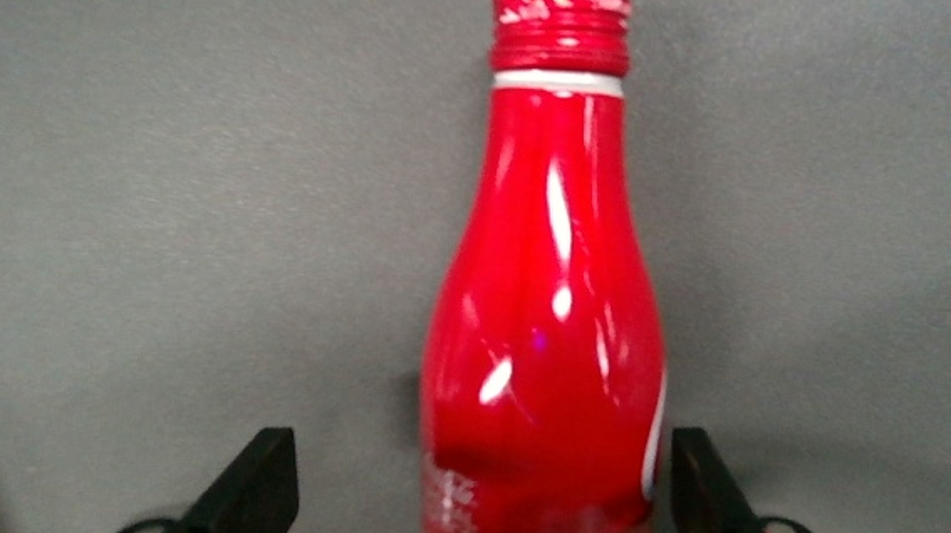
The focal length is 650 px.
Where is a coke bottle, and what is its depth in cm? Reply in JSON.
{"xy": [544, 302], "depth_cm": 11.7}
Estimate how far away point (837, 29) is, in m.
0.147
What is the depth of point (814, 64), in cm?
14.9
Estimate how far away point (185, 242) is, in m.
0.172
